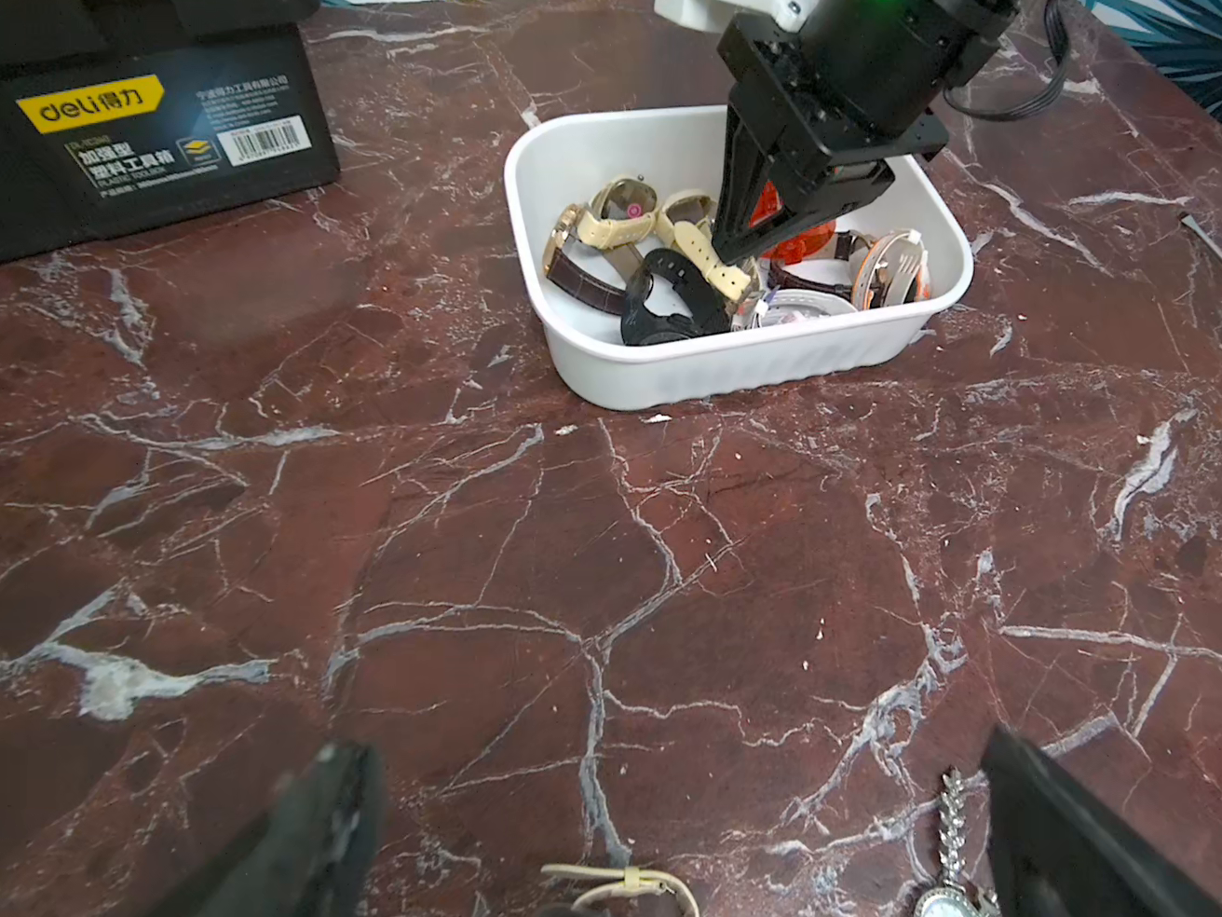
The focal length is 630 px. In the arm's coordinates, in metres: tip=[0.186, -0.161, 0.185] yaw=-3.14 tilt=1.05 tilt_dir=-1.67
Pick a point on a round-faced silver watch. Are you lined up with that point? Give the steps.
Round-faced silver watch: at (945, 916)
Where the gripper would land if lowered vertically: (598, 815)
Error right in the image ≈ 0.134 m
Error up in the image ≈ -0.031 m
Image right, in the arm's axes = (cos(yaw), sin(yaw)) = (cos(-3.14), sin(-3.14)) = (-1.000, -0.002)
Image up, in the arm's axes = (-sin(yaw), cos(yaw)) = (0.002, -1.000)
Move = error right · image right + error up · image up = 0.134 · (-1.000, -0.002) + (-0.031) · (0.002, -1.000) = (-0.134, 0.031) m
New position = tip + move = (0.186, -0.161) + (-0.134, 0.031) = (0.052, -0.130) m
Length of the move = √((-0.134)² + 0.031²) = 0.138 m
Lined up (within 0.02 m)? 0.138 ≥ 0.02, so no
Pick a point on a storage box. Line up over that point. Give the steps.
Storage box: at (579, 151)
Where the gripper would land if lowered vertically: (598, 815)
Error right in the image ≈ -0.036 m
Error up in the image ≈ 0.309 m
Image right, in the arm's axes = (cos(yaw), sin(yaw)) = (cos(-3.14), sin(-3.14)) = (-1.000, -0.002)
Image up, in the arm's axes = (-sin(yaw), cos(yaw)) = (0.002, -1.000)
Move = error right · image right + error up · image up = -0.036 · (-1.000, -0.002) + 0.309 · (0.002, -1.000) = (0.037, -0.309) m
New position = tip + move = (0.186, -0.161) + (0.037, -0.309) = (0.223, -0.470) m
Length of the move = √(0.037² + (-0.309)²) = 0.311 m
Lined up before moving (within 0.02 m)? 0.311 ≥ 0.02, so no
